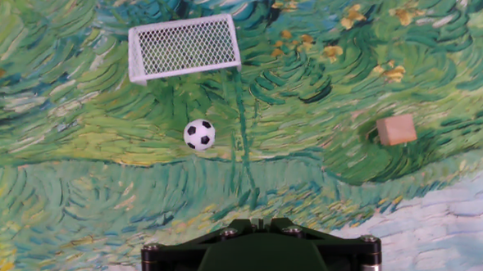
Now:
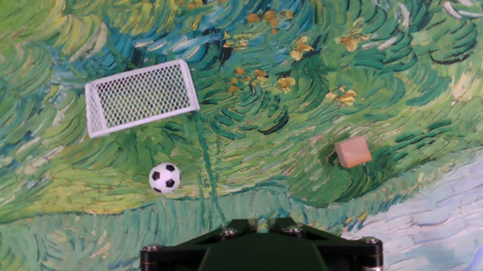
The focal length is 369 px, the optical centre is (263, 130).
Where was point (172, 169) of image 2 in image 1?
[208, 126]
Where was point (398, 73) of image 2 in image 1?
[451, 53]
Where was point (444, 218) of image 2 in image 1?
[482, 210]
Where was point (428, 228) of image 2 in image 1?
[464, 219]
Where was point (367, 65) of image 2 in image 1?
[420, 42]
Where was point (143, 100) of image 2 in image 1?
[185, 53]
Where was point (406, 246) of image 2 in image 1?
[438, 235]
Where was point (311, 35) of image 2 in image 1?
[364, 4]
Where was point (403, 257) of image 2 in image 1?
[434, 246]
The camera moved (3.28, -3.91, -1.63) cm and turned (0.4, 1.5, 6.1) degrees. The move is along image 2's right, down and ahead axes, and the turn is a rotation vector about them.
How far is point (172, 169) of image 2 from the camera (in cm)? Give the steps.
In image 1: (208, 126)
Lens distortion: small
Corrected for the turn = (208, 126) rotated by (-0.4, -1.5, -6.1) degrees = (198, 135)
Parallax in y = 135 − 169 = -34 px
Pixels from centre = 135 − 130 = 5 px
Depth = (focal length × move down − pixels from centre × move ahead) / parallax = (369 × (-3.91) − 5 × (-1.63)) / (-34) = (-1442.79 − (-8.15)) / (-34) = -1434.64 / (-34) = 42.2 cm
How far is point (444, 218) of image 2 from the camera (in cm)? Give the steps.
In image 1: (482, 210)
Lens distortion: small
Corrected for the turn = (482, 210) rotated by (-0.4, -1.5, -6.1) degrees = (477, 189)
Parallax in x = 477 − 444 = 33 px
Pixels from centre = 477 − 263 = 214 px
Depth = (focal length × move right − pixels from centre × move ahead) / parallax = (369 × 3.28 − 214 × (-1.63)) / 33 = (1210.32 − (-348.82)) / 33 = 1559.14 / 33 = 47.2 cm
